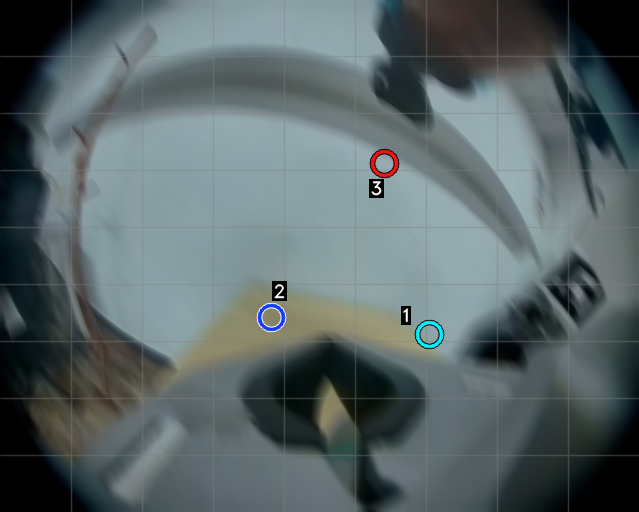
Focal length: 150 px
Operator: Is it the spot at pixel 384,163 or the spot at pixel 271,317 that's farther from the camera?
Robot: The spot at pixel 384,163 is farther.
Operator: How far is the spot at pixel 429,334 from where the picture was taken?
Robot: It's about 27.4 inches away.
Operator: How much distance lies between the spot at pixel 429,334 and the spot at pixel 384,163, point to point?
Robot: I get 35.3 inches.
